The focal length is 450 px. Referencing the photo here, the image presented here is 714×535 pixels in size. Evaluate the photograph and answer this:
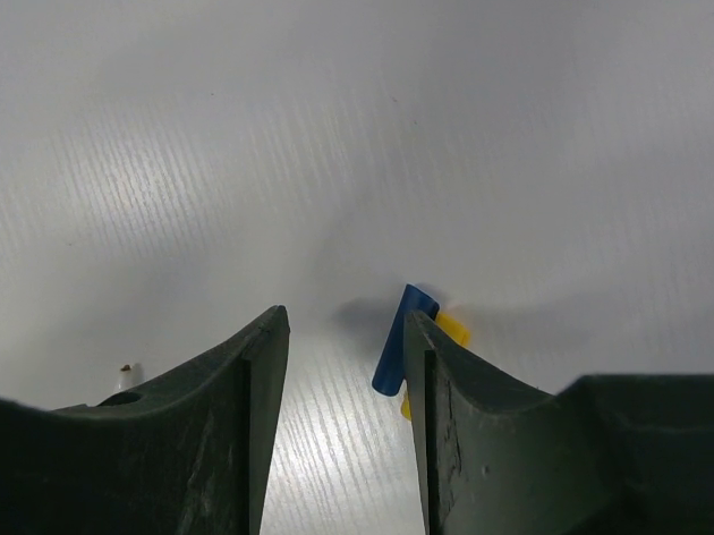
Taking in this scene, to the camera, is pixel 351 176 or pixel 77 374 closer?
pixel 351 176

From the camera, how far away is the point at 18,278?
192mm

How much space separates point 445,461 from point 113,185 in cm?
16.7

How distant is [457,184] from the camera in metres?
0.160

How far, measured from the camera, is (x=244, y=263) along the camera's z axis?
0.176m

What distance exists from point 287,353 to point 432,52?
120 mm

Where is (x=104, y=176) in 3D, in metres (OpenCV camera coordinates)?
(-0.102, -0.037, 0.180)

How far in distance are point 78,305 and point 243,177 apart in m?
0.092

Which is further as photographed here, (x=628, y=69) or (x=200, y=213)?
(x=200, y=213)

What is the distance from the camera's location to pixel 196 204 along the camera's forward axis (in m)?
0.176

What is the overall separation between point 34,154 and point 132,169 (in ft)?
0.146

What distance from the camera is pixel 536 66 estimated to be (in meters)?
0.151

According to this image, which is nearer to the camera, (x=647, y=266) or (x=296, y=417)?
(x=647, y=266)

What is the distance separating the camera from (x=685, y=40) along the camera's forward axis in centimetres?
14.3

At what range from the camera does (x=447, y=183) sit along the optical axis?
0.526 ft

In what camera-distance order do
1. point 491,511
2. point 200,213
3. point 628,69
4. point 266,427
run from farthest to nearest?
1. point 200,213
2. point 628,69
3. point 266,427
4. point 491,511

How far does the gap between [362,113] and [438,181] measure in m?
0.037

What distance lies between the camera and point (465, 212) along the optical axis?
0.161m

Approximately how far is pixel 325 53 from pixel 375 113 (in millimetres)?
29

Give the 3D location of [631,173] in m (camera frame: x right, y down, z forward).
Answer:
(0.095, -0.032, 0.151)

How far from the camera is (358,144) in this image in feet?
0.536

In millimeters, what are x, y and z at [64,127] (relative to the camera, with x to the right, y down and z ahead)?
(-119, -57, 180)

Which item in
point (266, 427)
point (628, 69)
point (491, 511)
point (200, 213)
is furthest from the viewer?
point (200, 213)
